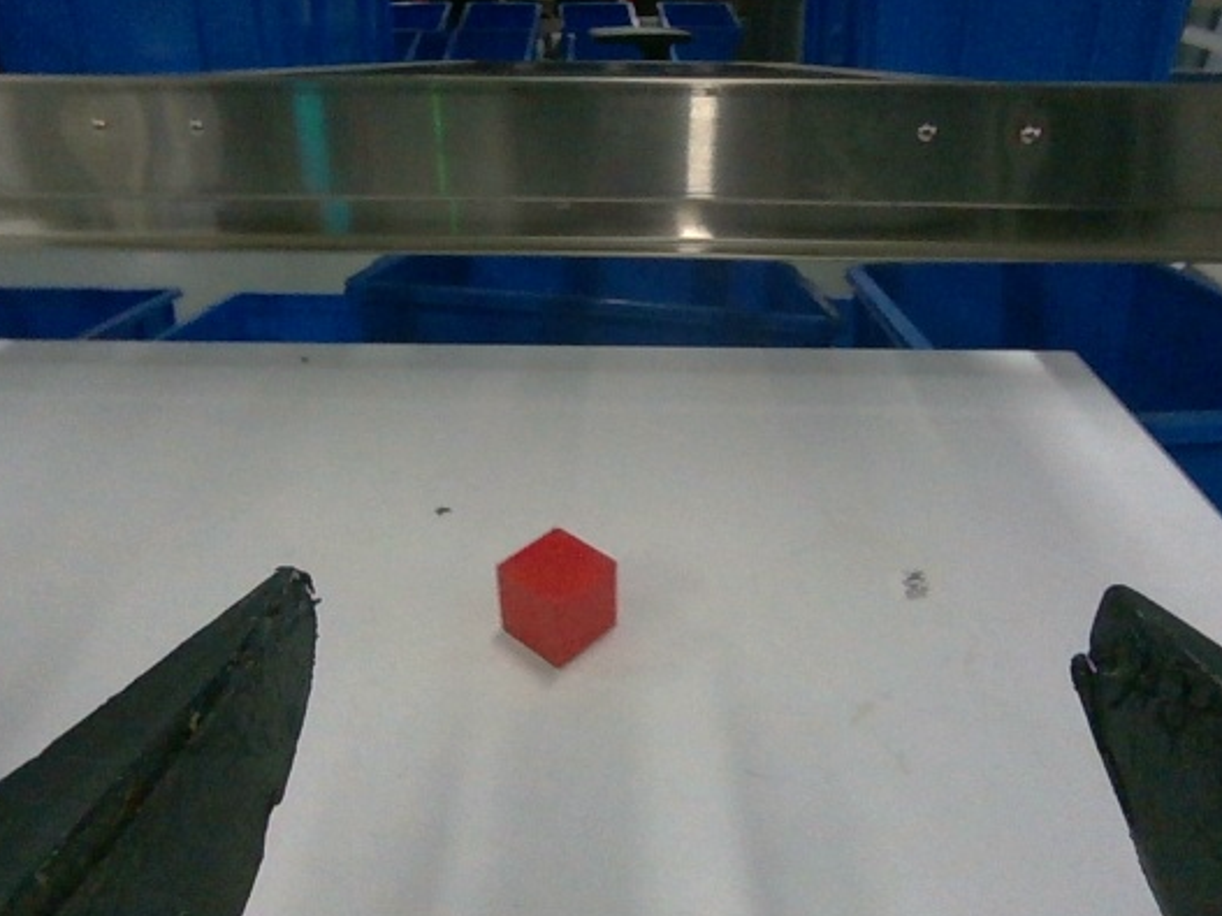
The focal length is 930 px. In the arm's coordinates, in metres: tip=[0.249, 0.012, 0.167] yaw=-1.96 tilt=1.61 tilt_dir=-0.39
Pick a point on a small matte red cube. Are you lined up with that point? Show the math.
Small matte red cube: at (555, 594)
Where the gripper would land if lowered vertically: below the picture
Offset right in the picture ≈ -0.036 m
Offset up in the picture ≈ 0.202 m
Picture right, in the arm's axes = (cos(yaw), sin(yaw)) = (cos(-1.96), sin(-1.96)) = (-0.379, -0.925)
Picture up, in the arm's axes = (-sin(yaw), cos(yaw)) = (0.925, -0.379)
Move = offset right × picture right + offset up × picture up = -0.036 × (-0.379, -0.925) + 0.202 × (0.925, -0.379) = (0.200, -0.043) m
Target = tip + move = (0.249, 0.012) + (0.200, -0.043) = (0.449, -0.031) m
Distance to move = √(0.200² + (-0.043)²) = 0.205 m
Lined up (within 0.02 m)? 0.205 ≥ 0.02, so no
